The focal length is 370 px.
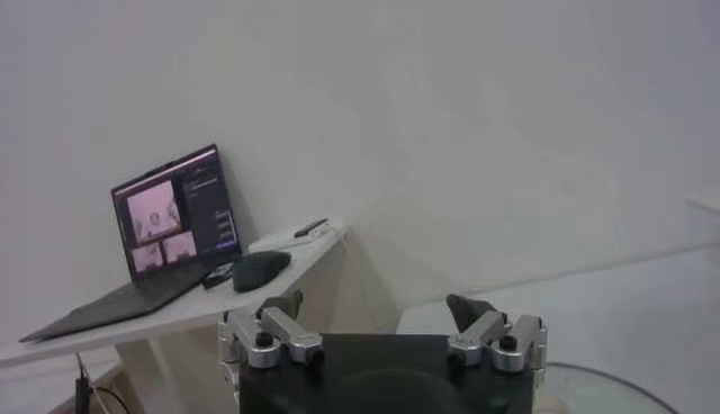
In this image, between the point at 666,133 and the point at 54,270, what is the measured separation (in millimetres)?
1510

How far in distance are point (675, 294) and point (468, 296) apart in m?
0.311

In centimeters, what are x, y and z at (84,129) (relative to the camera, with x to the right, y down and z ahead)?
(-70.9, -20.2, 93.8)

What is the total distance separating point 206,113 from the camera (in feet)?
2.685

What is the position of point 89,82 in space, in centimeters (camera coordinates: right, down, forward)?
(-67.2, -31.1, 90.3)

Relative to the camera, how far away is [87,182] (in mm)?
972

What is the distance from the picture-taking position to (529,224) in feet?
2.158

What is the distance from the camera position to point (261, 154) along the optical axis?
797 millimetres

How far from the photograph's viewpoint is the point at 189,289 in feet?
2.121

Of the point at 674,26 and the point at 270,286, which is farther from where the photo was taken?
the point at 674,26

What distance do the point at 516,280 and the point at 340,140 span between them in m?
0.429

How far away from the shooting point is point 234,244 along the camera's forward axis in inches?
32.21

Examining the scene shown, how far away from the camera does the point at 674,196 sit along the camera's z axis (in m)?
0.584

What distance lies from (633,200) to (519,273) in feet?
0.722

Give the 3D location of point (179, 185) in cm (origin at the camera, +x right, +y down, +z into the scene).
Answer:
(-42.8, -5.6, 86.3)

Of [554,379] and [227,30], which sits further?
[227,30]

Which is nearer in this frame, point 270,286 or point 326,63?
point 270,286

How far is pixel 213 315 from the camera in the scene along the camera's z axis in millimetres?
470

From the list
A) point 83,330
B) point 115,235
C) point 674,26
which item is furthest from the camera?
point 115,235

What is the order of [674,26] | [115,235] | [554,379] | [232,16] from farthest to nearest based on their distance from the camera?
[115,235], [232,16], [674,26], [554,379]

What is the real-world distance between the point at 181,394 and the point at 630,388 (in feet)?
3.510

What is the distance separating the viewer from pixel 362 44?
2.242ft

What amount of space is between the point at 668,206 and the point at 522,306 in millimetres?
282
